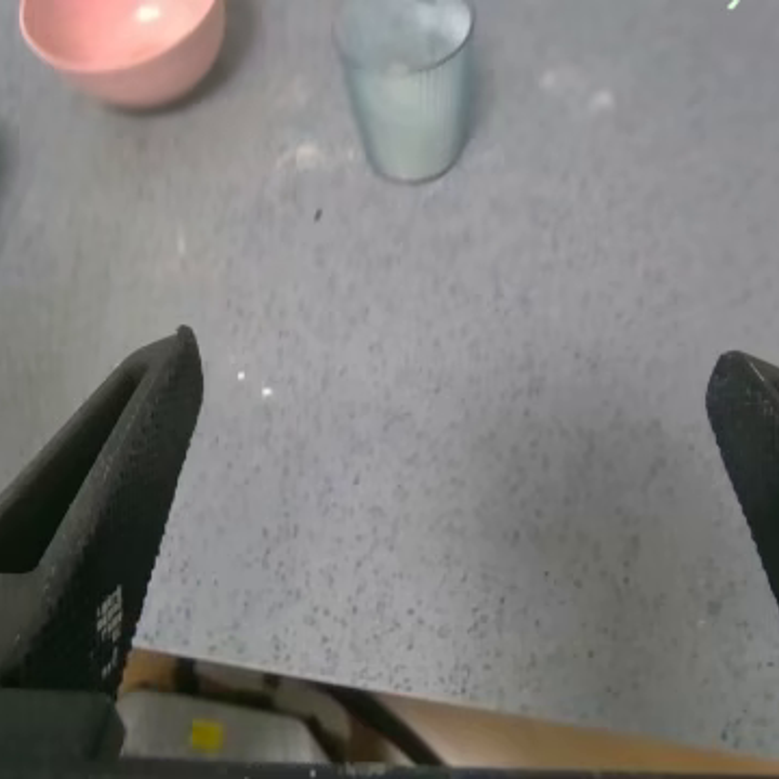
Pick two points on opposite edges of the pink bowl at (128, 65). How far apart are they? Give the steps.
Actual size ≈ 12.3 cm
Edge pixels: (37, 54), (217, 54)
Size in the image = 217 − 37 = 180 px
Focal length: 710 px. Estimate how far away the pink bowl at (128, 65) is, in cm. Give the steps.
Distance from the camera = focal length × actual size ÷ size in the image = 710 × 12.3 ÷ 180 = 48.5 cm
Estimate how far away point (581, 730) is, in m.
0.363
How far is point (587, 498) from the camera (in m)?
0.406
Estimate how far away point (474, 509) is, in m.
0.409
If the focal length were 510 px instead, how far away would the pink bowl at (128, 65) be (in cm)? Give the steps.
Distance from the camera = focal length × actual size ÷ size in the image = 510 × 12.3 ÷ 180 = 34.9 cm
